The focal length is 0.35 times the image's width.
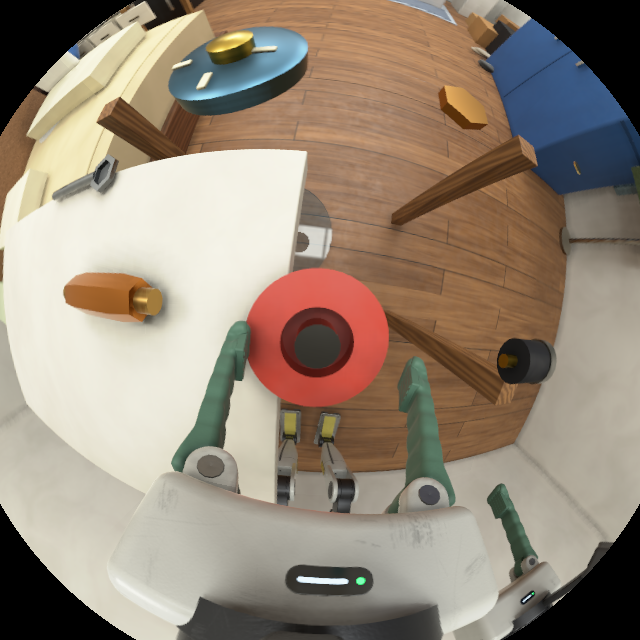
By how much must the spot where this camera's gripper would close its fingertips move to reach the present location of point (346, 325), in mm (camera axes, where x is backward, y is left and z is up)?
(-20, -17, 25)

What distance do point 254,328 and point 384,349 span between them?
109 mm

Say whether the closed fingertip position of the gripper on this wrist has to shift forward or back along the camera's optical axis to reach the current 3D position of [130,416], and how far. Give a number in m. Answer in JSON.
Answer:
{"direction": "forward", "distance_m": 0.033}

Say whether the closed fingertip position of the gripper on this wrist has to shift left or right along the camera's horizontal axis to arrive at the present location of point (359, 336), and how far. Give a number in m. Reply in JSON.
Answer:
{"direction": "right", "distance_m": 0.026}

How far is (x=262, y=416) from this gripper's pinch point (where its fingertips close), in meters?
0.102

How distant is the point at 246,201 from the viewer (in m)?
0.168

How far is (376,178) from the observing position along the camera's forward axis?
2.844 ft

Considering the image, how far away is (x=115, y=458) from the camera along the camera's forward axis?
228mm

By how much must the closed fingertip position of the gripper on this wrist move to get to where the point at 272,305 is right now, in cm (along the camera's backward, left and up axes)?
(0.4, 4.3, 4.1)

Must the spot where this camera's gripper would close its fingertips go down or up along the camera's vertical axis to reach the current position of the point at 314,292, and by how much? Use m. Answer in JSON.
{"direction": "up", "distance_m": 0.051}

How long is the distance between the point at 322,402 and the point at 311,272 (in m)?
0.112

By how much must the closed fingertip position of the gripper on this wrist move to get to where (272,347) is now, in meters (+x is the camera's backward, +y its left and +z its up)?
(-0.003, 0.045, 0.007)

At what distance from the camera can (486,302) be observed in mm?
1012

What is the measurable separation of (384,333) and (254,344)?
0.352 feet

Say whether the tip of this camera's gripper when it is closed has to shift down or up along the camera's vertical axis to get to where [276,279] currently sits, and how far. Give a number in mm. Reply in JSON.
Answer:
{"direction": "up", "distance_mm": 64}

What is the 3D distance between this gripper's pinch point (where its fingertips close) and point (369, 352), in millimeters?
36

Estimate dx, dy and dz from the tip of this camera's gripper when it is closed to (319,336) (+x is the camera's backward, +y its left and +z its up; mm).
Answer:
(6, 7, 17)

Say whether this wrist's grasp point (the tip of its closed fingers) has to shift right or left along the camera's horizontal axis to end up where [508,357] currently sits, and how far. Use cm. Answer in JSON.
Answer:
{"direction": "right", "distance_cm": 19.7}

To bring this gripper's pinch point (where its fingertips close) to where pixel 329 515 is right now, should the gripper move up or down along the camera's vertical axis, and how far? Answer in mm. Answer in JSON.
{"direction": "down", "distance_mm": 21}

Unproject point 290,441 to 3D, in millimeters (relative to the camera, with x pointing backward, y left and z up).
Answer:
(-947, 141, -579)
